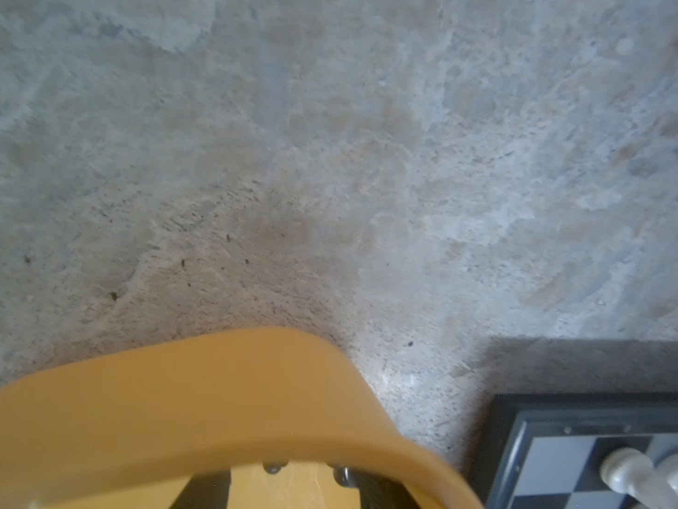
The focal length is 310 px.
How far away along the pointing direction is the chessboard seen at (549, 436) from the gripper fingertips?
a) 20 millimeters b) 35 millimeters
a)
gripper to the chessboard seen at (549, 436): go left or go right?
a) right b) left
a)
